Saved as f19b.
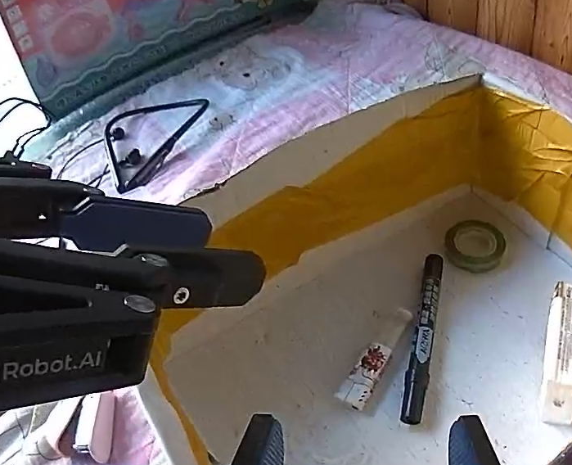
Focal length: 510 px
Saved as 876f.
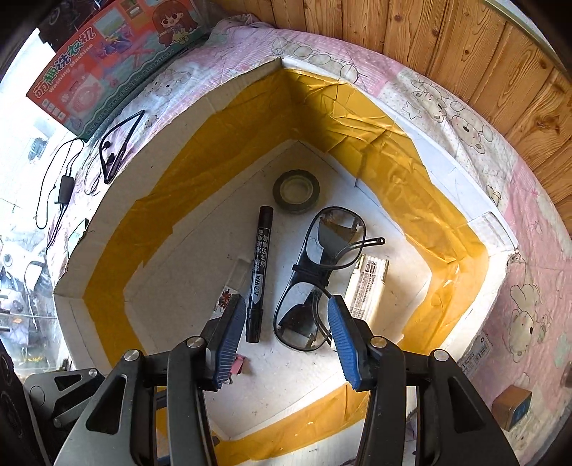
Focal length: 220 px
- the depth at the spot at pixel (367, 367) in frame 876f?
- Around 6.4 centimetres.
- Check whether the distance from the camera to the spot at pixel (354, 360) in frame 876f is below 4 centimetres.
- No.
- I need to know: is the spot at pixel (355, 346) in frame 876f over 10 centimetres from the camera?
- No.
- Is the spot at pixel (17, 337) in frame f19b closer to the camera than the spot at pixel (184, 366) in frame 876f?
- No.
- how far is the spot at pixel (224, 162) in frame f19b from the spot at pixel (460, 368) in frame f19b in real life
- Around 31.3 centimetres.
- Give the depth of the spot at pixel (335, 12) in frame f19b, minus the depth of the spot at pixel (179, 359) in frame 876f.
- 69.1 centimetres.
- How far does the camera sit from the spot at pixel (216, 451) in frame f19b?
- Around 28.2 centimetres.
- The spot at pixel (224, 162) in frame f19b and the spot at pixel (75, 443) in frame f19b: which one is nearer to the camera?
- The spot at pixel (75, 443) in frame f19b.
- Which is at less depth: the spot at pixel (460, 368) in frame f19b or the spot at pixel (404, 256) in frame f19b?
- The spot at pixel (460, 368) in frame f19b.
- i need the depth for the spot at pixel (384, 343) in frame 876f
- Around 7.2 centimetres.
